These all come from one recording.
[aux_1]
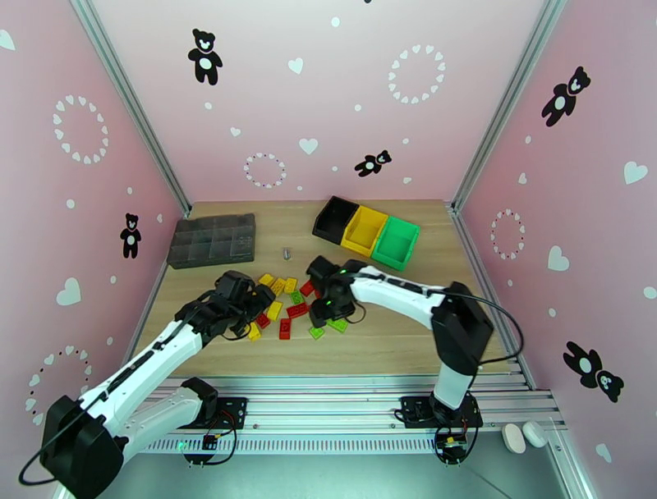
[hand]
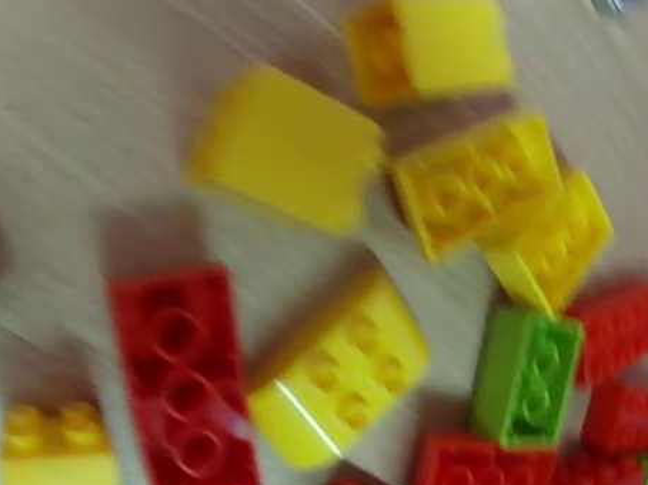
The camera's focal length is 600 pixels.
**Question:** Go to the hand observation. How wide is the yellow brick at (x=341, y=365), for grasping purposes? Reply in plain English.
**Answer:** That'd be about 1.5 inches.

